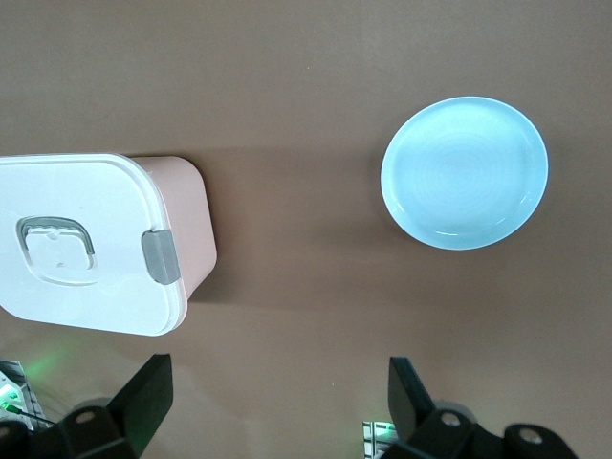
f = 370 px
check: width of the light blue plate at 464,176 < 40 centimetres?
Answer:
yes
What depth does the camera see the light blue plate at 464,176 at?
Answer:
44.6 centimetres
